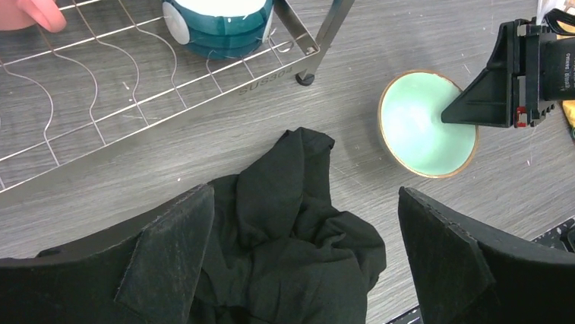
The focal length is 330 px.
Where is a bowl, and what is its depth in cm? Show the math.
Position in the image: (430, 145)
Edges: (402, 74), (448, 175)
Apparent size = √((448 − 402)² + (175 − 74)²) = 111 px
Actual size ≈ 12.1 cm
Depth = focal length × actual size / apparent size = 330 × 12.1 / 111 = 36.0 cm
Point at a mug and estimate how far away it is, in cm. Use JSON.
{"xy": [23, 6], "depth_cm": 26.7}
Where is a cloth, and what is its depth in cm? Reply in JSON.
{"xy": [295, 259], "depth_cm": 25.4}
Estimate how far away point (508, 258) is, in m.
0.065
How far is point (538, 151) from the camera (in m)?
0.503
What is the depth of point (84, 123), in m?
0.326
